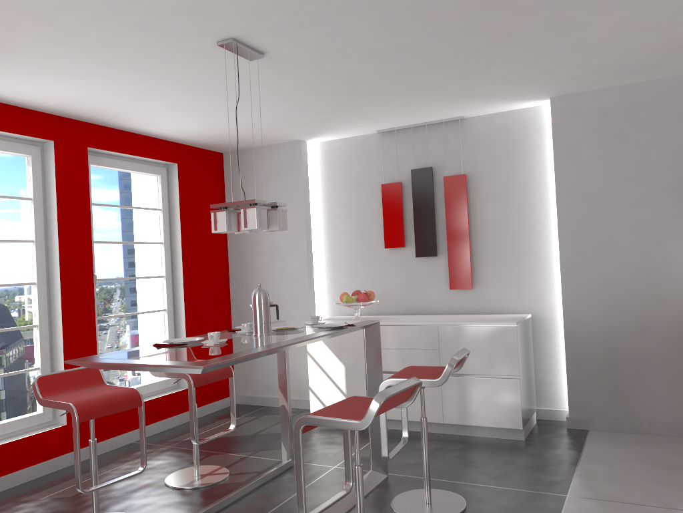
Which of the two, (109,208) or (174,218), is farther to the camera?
(174,218)

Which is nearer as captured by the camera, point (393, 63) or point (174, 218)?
point (393, 63)

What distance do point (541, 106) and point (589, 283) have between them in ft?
4.96

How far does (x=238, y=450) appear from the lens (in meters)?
4.50

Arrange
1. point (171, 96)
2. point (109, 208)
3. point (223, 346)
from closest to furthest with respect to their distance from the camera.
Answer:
point (223, 346) < point (171, 96) < point (109, 208)

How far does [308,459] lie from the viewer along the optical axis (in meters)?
4.21

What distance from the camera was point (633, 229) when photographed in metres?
4.41

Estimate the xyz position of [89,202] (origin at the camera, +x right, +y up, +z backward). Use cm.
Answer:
(-198, 42, -465)

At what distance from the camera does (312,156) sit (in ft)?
19.4

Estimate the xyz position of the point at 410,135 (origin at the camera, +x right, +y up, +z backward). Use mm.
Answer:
(634, 1112, -5433)

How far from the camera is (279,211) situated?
3.28 meters

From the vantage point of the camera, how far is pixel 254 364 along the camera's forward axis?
19.7 feet

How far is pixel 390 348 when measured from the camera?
4.81 meters

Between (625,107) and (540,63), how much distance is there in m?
1.03

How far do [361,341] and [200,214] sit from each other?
2.10 metres

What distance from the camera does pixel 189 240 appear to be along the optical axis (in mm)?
5643

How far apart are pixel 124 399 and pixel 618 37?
11.4ft

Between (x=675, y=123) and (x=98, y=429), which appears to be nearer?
(x=675, y=123)

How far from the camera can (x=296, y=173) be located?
576 cm

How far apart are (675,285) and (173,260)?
13.9 feet

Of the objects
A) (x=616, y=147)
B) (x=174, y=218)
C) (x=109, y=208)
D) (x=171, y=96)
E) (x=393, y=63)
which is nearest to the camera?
(x=393, y=63)

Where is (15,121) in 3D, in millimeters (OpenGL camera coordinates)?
(-2279, 940, -4137)

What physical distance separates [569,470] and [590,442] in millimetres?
636
